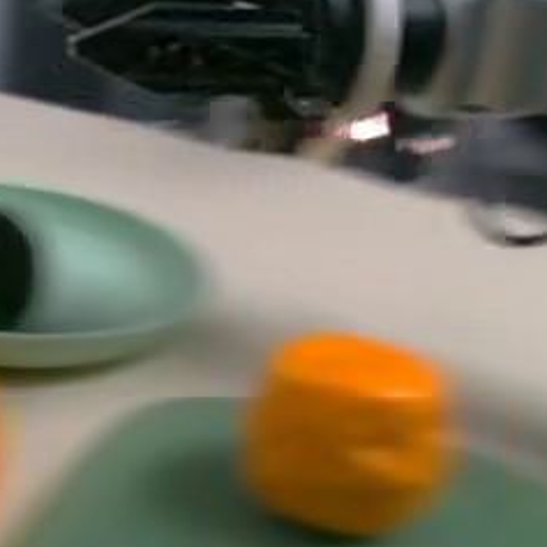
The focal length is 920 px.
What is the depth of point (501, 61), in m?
0.349
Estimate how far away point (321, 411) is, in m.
0.282
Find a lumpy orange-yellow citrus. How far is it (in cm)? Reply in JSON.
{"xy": [351, 439], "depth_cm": 28.1}
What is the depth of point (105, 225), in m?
0.517
